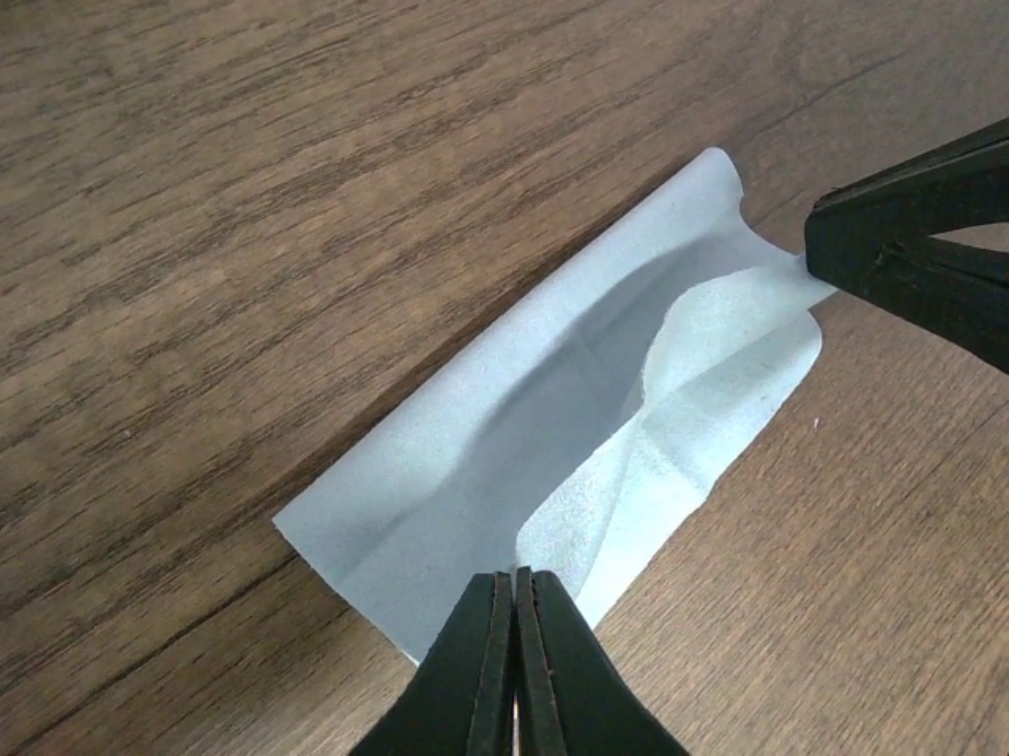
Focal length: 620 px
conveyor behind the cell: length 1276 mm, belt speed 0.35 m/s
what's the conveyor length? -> The conveyor is 1276 mm long.
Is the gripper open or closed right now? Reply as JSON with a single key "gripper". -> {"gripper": "open"}
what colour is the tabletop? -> Brown
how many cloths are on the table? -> Just one
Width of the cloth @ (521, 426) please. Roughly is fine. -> The cloth @ (521, 426) is approximately 7 cm in width.
